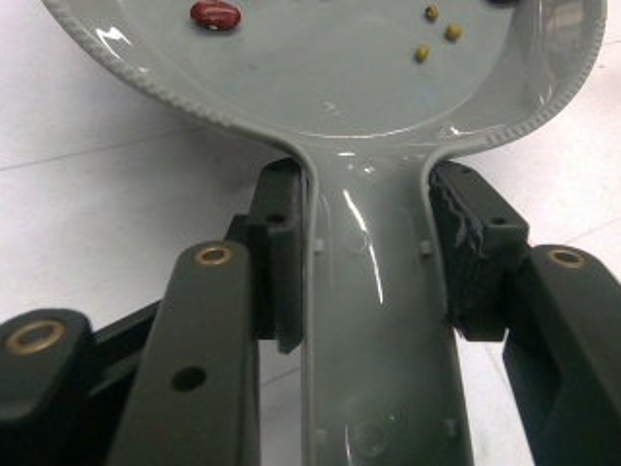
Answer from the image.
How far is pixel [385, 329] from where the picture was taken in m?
0.09 m
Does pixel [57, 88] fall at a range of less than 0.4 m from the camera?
yes
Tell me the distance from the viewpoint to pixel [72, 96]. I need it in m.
0.15 m
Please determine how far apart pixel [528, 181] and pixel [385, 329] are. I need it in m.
0.13 m
